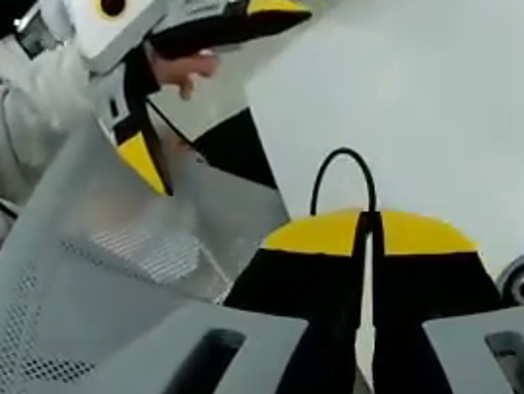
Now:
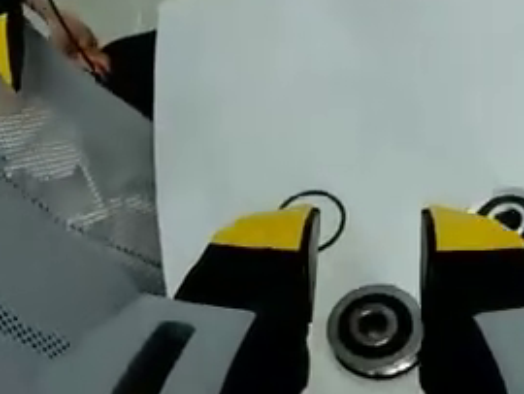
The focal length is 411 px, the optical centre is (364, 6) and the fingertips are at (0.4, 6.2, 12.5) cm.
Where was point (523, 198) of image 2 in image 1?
out of view
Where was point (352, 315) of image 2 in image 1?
[513, 284]
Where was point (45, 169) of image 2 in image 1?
[174, 263]
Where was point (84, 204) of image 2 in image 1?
[214, 284]
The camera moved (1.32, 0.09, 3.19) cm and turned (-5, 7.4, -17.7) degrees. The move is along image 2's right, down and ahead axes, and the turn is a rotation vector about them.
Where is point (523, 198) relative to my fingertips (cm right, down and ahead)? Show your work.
In image 1: out of view, so can't triangulate
Estimated depth ≈ 16.6 cm
Right of the camera ≈ 7.4 cm
Down from the camera ≈ 8.9 cm
Offset = (right, down, depth) - fingertips = (7.4, 8.9, 16.6) - (0.4, 6.2, 12.5) = (7.0, 2.7, 4.1) cm
Between the fingers? no
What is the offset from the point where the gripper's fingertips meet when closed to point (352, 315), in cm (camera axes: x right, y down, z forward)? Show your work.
In image 1: (513, 284)
Lens distortion: too large to triangulate
Estimated depth ≈ 13.6 cm
Right of the camera ≈ -0.5 cm
Down from the camera ≈ 12.9 cm
Offset = (right, down, depth) - fingertips = (-0.5, 12.9, 13.6) - (0.4, 6.2, 12.5) = (-0.9, 6.7, 1.1) cm
Between the fingers? no
